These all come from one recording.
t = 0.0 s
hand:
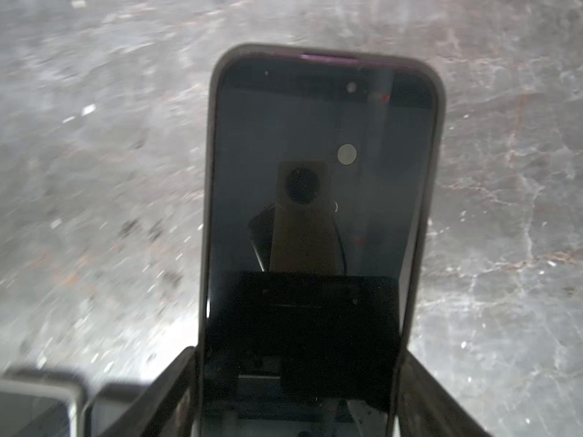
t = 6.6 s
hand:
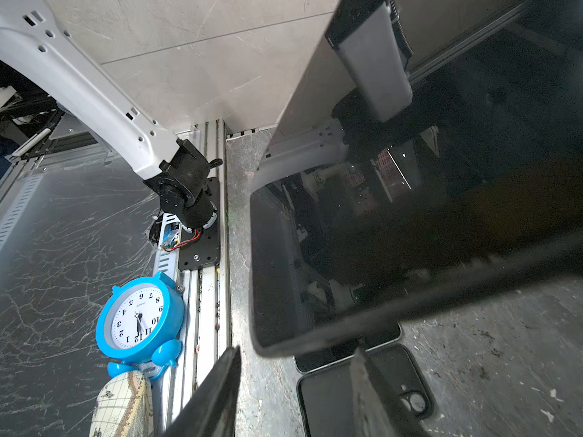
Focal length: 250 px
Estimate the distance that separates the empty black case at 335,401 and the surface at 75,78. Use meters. 0.452
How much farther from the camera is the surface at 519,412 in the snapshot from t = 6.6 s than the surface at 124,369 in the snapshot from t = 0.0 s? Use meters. 0.098
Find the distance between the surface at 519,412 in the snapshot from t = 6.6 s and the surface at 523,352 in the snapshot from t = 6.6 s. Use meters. 0.066
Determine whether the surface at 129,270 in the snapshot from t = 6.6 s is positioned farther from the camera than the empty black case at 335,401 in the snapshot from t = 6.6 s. yes
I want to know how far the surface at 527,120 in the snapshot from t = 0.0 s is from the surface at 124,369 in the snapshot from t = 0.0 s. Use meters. 0.298
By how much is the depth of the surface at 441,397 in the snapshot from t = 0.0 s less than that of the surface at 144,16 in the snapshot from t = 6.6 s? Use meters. 0.428
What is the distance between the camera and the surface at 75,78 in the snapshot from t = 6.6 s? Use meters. 0.269
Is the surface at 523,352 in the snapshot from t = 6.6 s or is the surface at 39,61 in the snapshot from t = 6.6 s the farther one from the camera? surface at 523,352 in the snapshot from t = 6.6 s
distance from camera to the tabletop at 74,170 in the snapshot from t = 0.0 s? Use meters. 0.175
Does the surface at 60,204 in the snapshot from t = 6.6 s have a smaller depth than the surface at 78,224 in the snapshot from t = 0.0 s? no
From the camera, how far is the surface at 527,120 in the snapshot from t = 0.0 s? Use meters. 0.142
